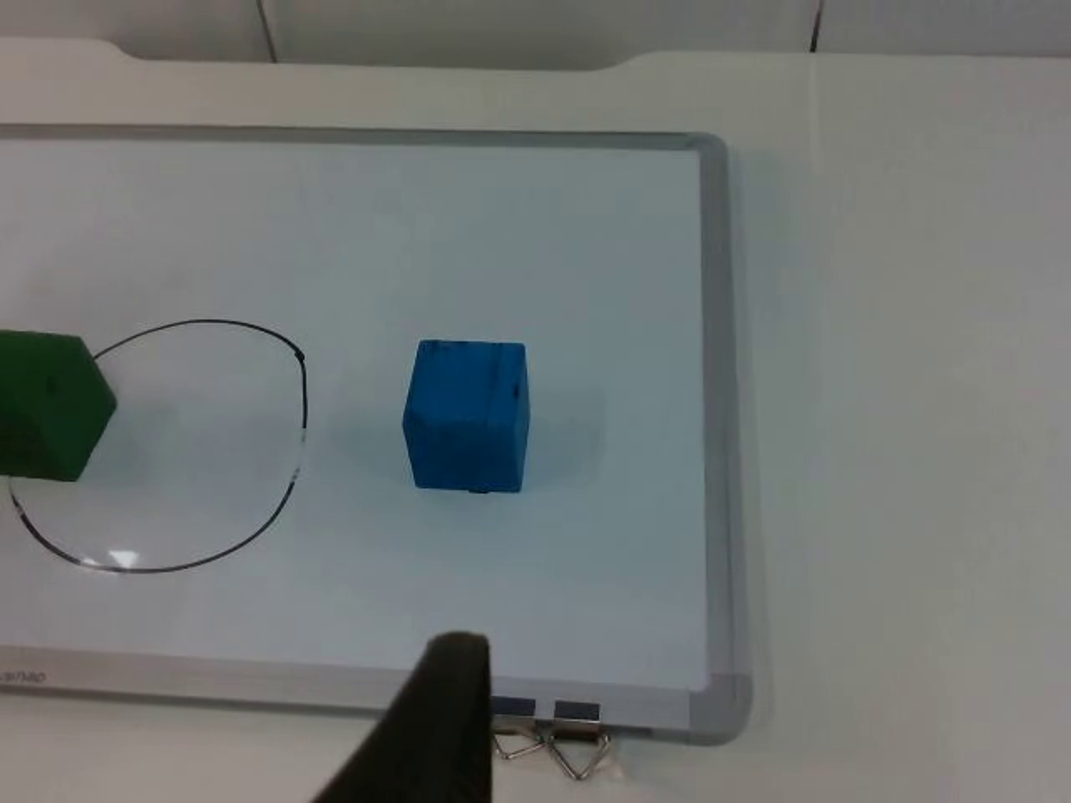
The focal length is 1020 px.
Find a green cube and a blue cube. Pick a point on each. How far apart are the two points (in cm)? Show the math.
Green cube: at (51, 402), depth ~ 45.1 cm
Blue cube: at (469, 415), depth ~ 43.3 cm
Gap in the image plane ~ 18.4 cm
Depth gap = 45.1 - 43.3 = 1.8 cm
Distance = sqrt(gap in the image plane**2 + depth gap**2) = sqrt(18.4**2 + 1.8**2) = 18.5 cm
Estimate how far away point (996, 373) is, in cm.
51.0
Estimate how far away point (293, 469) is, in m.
0.484
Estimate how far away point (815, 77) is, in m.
0.685
